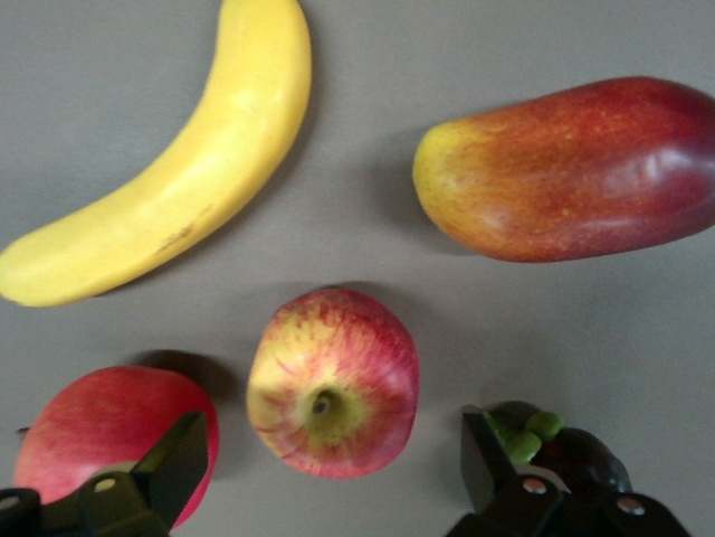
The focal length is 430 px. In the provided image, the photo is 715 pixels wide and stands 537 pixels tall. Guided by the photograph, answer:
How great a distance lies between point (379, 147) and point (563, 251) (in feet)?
0.302

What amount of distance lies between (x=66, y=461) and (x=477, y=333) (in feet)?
0.598

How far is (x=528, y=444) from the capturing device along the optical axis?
0.632ft

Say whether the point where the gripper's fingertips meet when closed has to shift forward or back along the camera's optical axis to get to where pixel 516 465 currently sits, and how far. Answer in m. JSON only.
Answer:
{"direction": "forward", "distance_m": 0.022}

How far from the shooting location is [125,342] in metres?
0.224

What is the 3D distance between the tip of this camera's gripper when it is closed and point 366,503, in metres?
0.100

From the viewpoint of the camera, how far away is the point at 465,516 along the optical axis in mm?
88

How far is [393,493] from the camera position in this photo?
236mm

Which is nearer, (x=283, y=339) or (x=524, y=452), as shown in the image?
(x=283, y=339)

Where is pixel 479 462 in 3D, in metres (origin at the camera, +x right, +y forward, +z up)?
(0.035, 0.127, -0.056)

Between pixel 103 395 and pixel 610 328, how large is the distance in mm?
234

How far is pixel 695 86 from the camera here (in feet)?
0.615

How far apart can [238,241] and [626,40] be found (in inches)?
7.68

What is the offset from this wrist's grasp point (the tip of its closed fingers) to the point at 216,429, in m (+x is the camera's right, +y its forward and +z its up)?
(-0.058, 0.038, -0.011)

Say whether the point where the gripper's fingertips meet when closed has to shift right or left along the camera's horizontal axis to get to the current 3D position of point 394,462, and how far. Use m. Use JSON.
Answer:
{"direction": "right", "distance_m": 0.029}

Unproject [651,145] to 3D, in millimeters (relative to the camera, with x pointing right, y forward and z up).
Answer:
(94, 139, 41)

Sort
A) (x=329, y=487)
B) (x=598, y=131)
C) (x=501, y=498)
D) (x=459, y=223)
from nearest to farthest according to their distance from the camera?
(x=501, y=498)
(x=598, y=131)
(x=459, y=223)
(x=329, y=487)

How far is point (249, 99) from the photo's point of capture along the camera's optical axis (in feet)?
0.541

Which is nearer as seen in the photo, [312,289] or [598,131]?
[598,131]

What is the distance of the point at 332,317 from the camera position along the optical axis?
0.529 feet

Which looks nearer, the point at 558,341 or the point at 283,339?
the point at 283,339

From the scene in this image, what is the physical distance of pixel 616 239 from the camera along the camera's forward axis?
0.500 feet

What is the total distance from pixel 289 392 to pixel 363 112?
12.5 cm

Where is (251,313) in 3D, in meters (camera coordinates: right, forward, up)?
(-0.055, 0.218, -0.020)

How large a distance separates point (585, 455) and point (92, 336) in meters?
0.245

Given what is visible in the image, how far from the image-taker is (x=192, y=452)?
0.457ft

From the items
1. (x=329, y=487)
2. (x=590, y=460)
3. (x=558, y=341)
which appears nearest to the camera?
(x=590, y=460)
